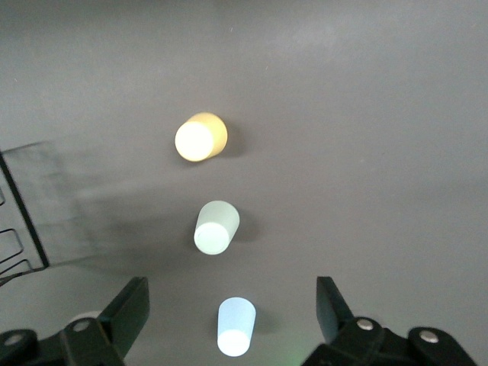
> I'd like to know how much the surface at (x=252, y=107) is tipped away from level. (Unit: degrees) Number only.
0
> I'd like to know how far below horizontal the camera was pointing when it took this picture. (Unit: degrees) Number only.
75
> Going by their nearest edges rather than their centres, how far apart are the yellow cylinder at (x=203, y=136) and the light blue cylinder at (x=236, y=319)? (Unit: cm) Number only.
30
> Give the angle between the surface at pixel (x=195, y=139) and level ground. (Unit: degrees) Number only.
2
